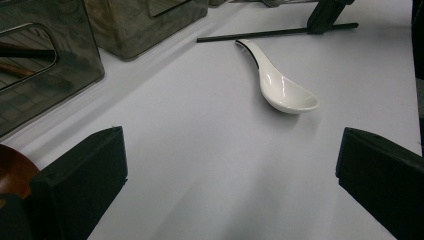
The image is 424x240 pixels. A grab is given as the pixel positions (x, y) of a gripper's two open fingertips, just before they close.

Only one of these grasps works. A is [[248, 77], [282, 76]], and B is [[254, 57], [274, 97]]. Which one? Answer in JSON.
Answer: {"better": "A", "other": "too_narrow"}

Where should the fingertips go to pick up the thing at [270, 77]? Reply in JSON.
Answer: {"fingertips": [[250, 115], [282, 69]]}

